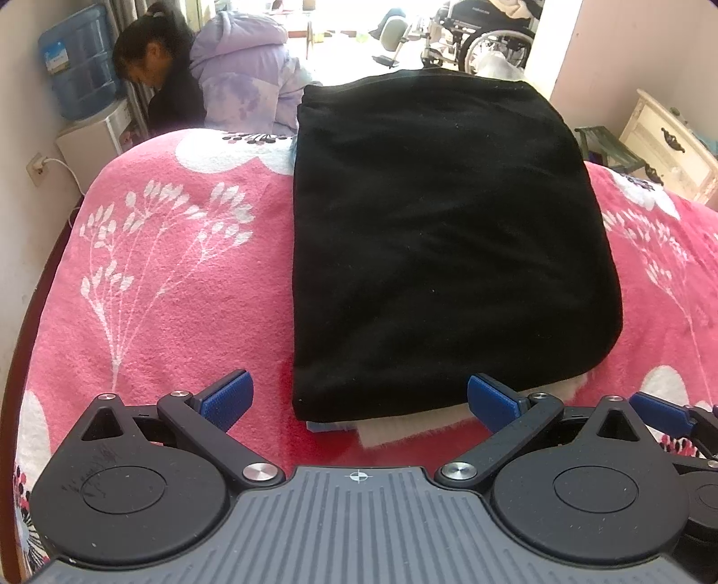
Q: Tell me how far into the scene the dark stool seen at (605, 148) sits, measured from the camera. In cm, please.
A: 94.9 centimeters
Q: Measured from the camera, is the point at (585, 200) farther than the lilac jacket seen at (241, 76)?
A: no
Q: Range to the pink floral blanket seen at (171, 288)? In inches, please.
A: 8.7 inches
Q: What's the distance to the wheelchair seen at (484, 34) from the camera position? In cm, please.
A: 121.8 centimeters
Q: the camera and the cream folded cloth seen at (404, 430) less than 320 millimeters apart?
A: yes
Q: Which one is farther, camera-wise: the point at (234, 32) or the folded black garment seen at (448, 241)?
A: the point at (234, 32)
